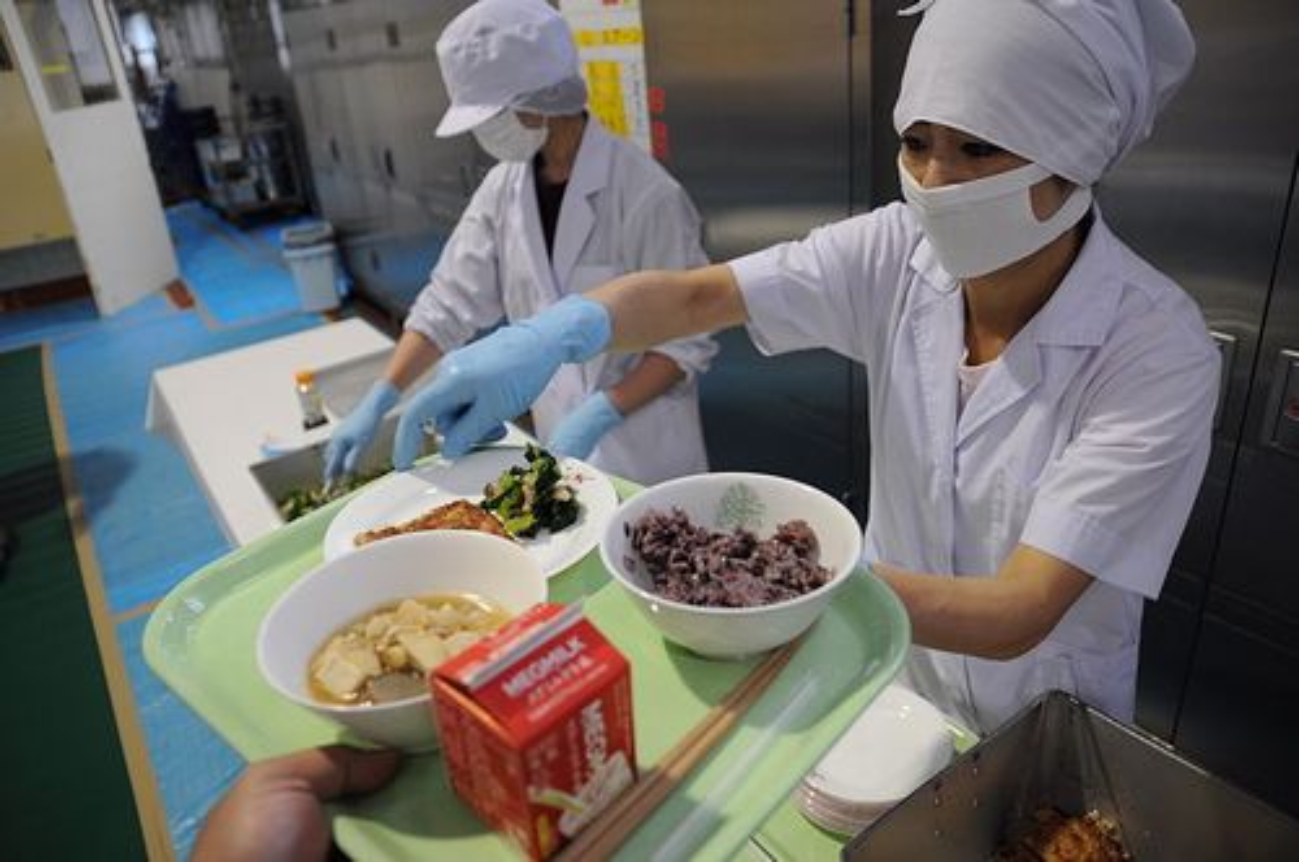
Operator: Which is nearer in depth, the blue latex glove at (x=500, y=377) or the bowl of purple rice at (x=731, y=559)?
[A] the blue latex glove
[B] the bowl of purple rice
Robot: [B] the bowl of purple rice
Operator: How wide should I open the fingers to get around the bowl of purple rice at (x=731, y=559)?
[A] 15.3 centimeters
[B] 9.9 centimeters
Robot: [A] 15.3 centimeters
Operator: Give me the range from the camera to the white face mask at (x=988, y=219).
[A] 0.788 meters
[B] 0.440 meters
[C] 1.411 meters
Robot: [A] 0.788 meters
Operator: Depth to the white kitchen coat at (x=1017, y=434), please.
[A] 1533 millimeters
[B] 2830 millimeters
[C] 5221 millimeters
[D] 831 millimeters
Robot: [D] 831 millimeters
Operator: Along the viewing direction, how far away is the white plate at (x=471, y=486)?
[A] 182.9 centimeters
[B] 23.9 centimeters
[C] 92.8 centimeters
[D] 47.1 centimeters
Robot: [C] 92.8 centimeters
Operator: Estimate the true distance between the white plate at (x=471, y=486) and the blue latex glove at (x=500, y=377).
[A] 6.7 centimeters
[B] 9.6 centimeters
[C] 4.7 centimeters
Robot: [B] 9.6 centimeters
